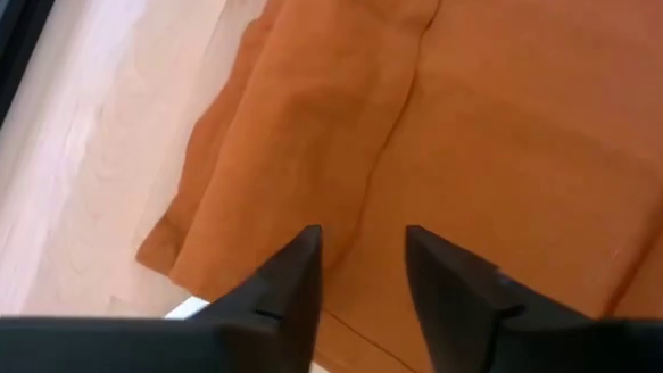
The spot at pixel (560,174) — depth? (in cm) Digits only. 13.1
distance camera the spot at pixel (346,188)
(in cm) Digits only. 14.5
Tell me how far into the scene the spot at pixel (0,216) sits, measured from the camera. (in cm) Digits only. 19.8
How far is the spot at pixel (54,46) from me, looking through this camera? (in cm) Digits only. 20.6
